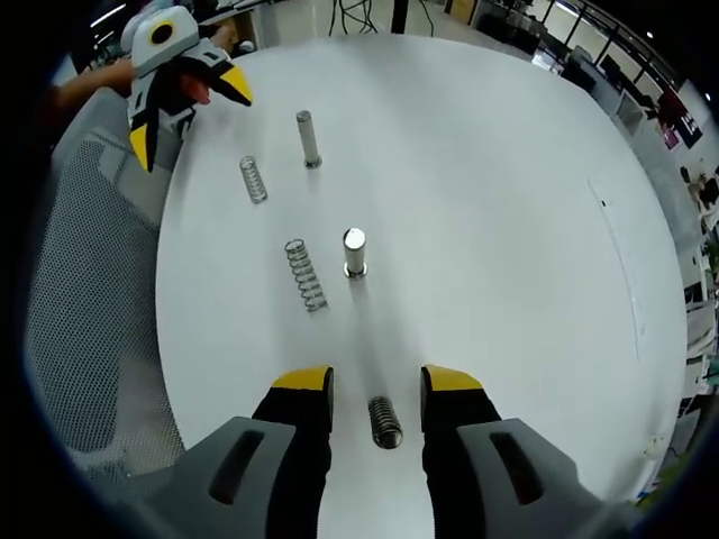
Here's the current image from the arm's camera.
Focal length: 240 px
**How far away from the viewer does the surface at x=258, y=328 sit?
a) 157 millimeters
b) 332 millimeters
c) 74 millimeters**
a

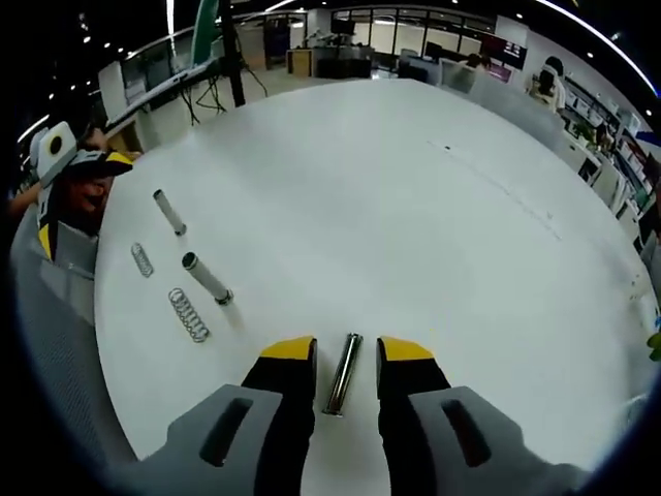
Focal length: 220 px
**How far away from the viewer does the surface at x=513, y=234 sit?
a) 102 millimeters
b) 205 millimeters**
b

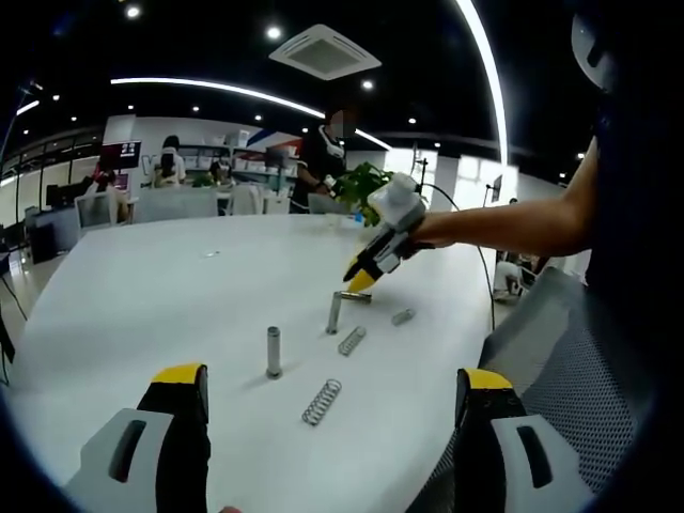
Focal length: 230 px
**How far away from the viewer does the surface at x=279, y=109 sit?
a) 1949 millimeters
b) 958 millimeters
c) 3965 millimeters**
c

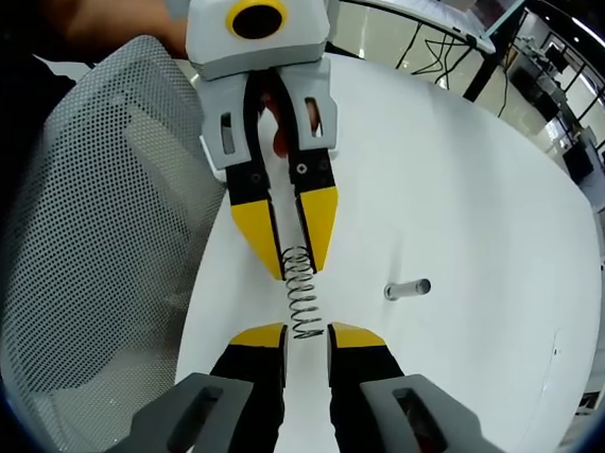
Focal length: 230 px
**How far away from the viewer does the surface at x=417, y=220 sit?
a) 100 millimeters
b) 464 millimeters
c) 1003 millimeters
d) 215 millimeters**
d

